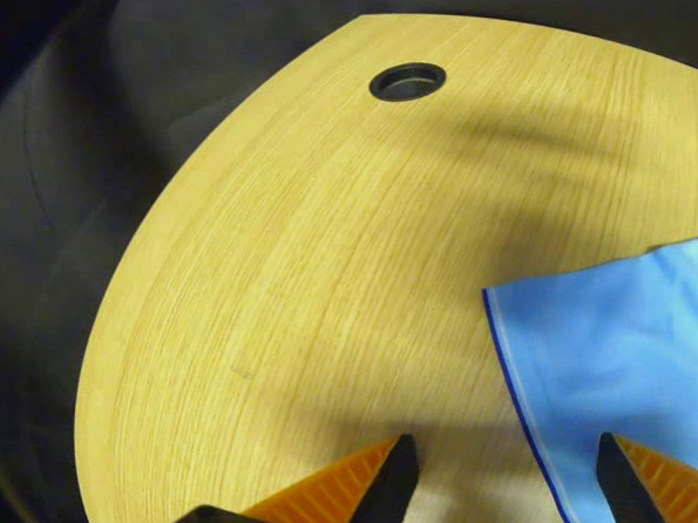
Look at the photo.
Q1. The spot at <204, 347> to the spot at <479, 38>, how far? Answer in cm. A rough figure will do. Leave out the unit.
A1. 32

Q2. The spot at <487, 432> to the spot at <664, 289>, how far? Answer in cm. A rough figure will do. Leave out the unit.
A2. 11

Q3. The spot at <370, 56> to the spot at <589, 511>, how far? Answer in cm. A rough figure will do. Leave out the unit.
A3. 38

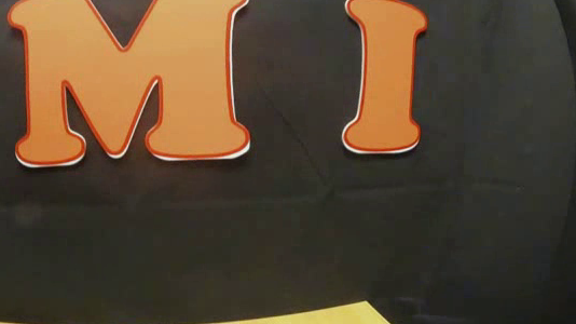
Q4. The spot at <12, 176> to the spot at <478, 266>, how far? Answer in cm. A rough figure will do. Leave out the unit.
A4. 92

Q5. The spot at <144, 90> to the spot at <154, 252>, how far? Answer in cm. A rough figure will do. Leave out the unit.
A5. 30

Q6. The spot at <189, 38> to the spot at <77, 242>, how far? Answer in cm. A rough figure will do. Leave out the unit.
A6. 41

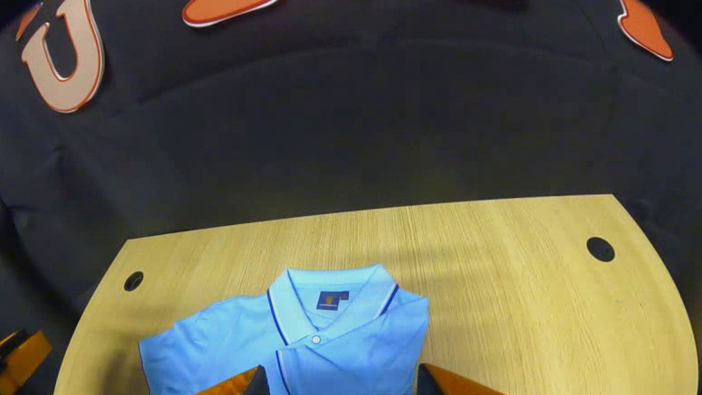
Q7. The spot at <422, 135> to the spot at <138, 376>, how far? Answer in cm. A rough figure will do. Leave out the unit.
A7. 56

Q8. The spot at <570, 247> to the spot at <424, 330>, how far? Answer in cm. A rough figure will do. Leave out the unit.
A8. 28

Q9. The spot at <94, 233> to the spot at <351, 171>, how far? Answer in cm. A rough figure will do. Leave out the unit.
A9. 60

